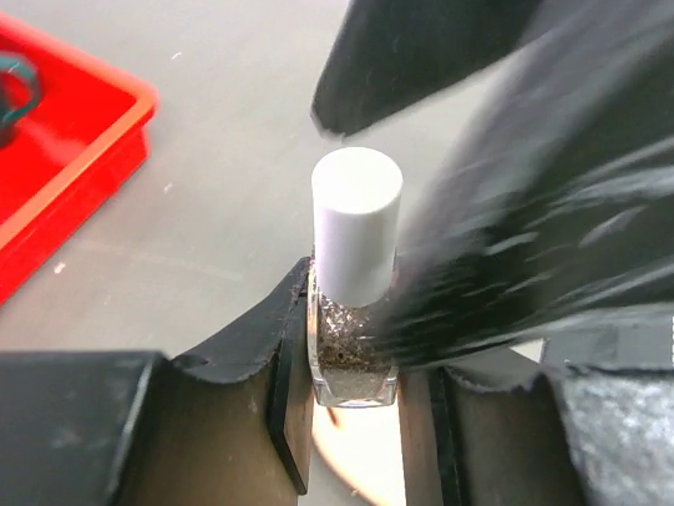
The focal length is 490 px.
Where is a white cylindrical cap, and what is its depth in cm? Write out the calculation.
Location: (355, 181)
Opposite edges: (314, 227), (396, 227)
Apparent size = 396 - 314 = 82 px
Real size ≈ 1.4 cm
Depth = focal length * real size / apparent size = 490 * 1.4 / 82 = 8.4 cm
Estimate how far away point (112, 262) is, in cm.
41.3
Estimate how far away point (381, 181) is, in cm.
8.2
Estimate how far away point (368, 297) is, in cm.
9.9
